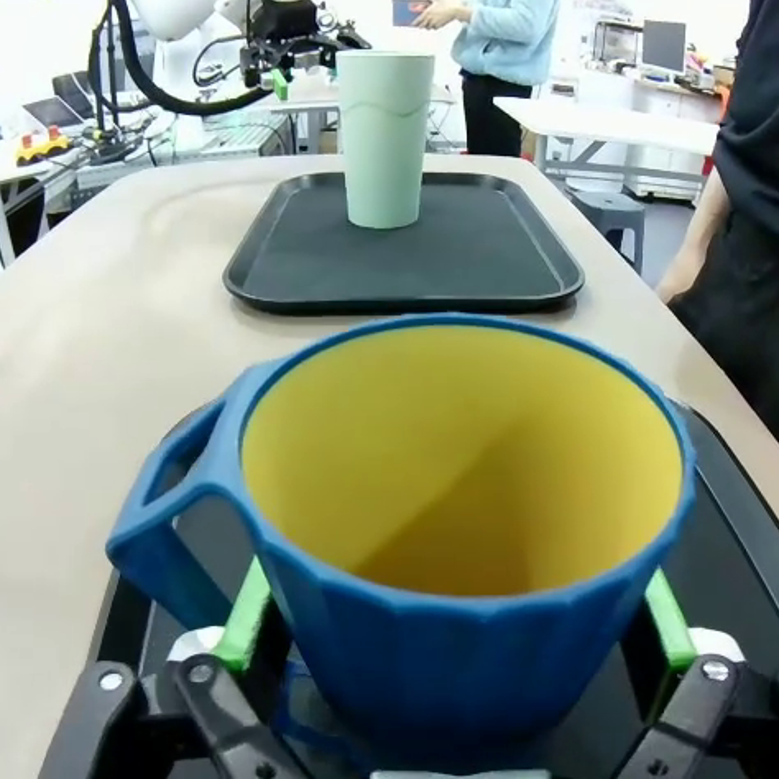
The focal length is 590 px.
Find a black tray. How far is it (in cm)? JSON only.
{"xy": [480, 252], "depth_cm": 48.5}
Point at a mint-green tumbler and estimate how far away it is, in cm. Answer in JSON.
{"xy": [385, 87], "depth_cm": 44.0}
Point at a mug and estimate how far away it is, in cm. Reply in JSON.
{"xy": [459, 490], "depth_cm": 14.5}
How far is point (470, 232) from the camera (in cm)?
52.3
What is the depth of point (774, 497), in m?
0.263
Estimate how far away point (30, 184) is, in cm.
168.7
